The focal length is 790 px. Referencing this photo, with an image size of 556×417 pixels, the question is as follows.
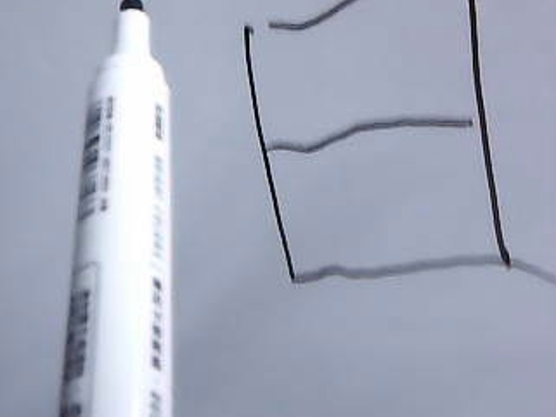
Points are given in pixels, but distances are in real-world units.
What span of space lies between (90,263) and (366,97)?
0.236 metres

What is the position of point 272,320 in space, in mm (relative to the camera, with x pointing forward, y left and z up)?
(391, 3, -56)

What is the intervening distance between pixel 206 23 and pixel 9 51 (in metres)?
0.108

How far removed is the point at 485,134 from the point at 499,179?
0.064 feet

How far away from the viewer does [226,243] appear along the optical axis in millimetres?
382

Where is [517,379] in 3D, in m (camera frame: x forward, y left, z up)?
(0.360, -0.103, -0.075)

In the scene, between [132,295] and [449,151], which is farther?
[449,151]

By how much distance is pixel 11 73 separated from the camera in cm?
38.1

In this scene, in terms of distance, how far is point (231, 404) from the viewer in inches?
16.68

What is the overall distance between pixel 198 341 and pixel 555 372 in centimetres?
17.0

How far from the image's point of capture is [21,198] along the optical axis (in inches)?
16.24

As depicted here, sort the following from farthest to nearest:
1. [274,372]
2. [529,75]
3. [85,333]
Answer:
[274,372]
[529,75]
[85,333]

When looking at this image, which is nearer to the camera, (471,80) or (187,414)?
(471,80)

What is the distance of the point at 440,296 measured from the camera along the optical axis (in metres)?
0.356

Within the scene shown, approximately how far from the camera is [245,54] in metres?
0.338

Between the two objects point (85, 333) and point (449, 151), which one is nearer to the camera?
point (85, 333)

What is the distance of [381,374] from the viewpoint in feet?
1.257

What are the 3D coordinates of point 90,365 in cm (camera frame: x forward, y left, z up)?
(9.9, 2.4, -2.0)

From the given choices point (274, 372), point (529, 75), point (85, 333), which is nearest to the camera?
point (85, 333)

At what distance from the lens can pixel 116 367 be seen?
0.099 meters

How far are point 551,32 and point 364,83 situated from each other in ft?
0.232

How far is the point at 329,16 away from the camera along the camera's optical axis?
1.049 ft

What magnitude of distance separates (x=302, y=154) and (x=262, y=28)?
5.8 cm
